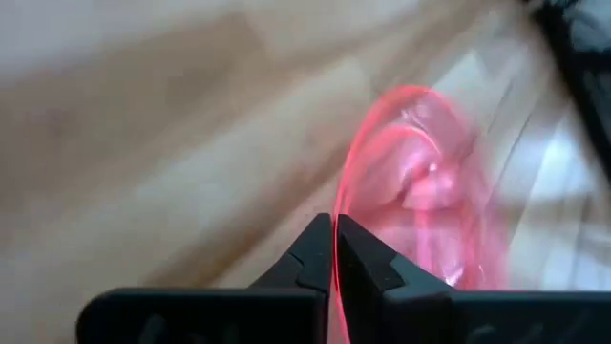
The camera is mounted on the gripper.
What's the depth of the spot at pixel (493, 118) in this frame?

Looks like 25.6 cm.

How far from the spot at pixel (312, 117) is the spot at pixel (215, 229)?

roughly 6.8 cm

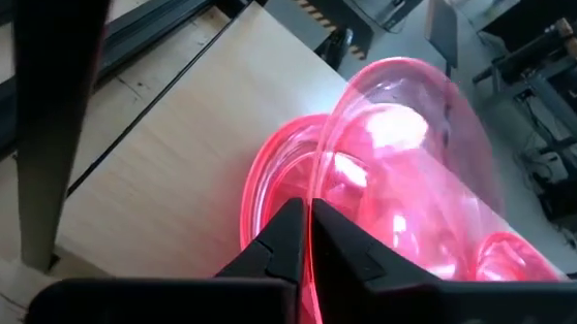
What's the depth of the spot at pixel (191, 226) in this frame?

Looks like 13.6 cm.

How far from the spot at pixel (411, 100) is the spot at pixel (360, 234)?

roughly 14.2 cm

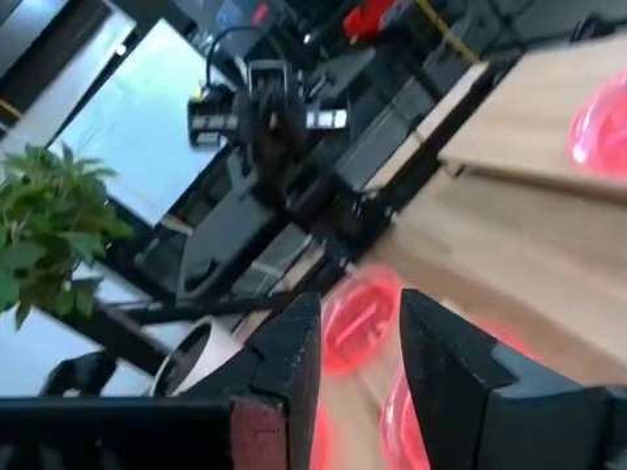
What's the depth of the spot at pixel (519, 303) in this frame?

Looks like 39.9 cm.

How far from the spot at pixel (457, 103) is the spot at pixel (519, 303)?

roughly 46.5 cm

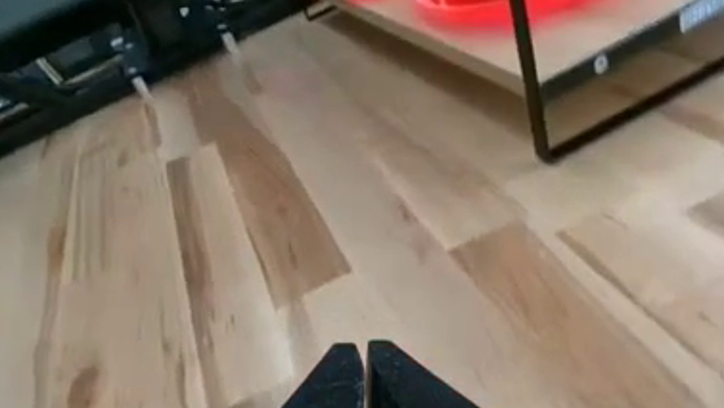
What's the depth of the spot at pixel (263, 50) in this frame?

Looks like 64.2 cm.

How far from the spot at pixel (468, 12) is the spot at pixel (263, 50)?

roughly 31.5 cm

